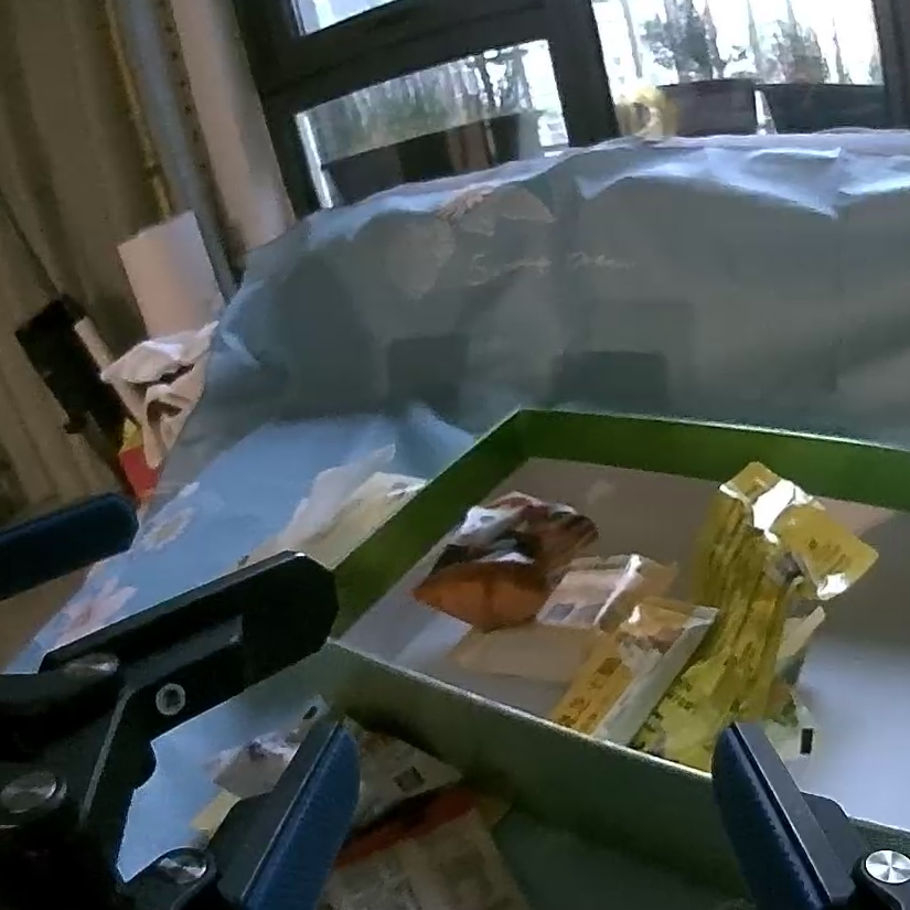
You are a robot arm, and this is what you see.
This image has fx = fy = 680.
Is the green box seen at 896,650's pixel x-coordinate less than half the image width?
no
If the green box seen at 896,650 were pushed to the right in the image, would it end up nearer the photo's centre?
no
